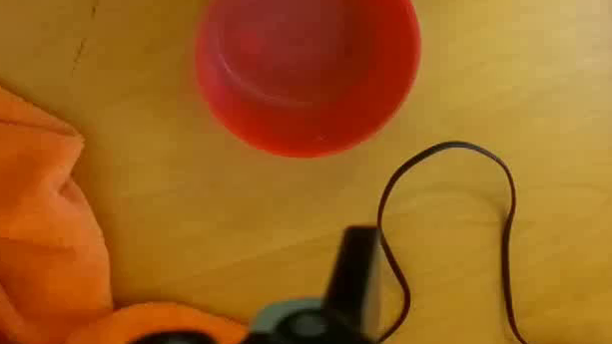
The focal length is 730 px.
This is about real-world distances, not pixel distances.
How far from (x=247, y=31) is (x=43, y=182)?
0.460ft

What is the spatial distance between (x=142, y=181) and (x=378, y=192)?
149 mm

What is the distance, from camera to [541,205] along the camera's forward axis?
497 millimetres

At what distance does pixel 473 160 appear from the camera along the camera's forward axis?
1.587 ft

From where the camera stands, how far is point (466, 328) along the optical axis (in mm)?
532

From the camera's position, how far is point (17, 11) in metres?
0.444

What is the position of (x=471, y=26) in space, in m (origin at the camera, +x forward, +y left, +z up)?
(0.452, -0.104, 0.092)

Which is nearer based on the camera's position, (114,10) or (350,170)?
(114,10)

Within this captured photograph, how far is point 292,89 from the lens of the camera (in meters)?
0.450

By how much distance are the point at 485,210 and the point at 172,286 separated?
217mm

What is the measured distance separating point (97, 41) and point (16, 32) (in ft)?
0.139

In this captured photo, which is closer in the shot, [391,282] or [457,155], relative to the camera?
[457,155]

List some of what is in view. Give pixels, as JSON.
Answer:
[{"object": "thin black cord", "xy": [505, 254]}]

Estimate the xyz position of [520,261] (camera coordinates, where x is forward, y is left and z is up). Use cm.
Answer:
(51.3, -15.5, -6.5)

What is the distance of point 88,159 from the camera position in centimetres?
47.6

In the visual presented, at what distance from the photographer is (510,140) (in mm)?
479

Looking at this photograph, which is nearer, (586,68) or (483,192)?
(586,68)

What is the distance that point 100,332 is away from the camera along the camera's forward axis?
0.476 meters
